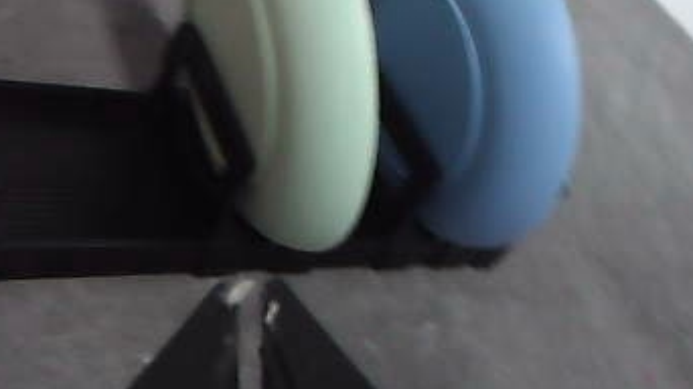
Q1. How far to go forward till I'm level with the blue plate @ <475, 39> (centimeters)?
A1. 32.1 centimeters

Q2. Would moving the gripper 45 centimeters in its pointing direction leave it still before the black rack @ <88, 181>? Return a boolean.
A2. false

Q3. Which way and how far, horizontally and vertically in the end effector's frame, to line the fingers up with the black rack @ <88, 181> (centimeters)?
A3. 8.4 centimeters left / 13.7 centimeters down

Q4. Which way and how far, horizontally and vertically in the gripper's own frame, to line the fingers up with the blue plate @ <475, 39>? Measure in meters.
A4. 0.108 meters right / 0.062 meters down

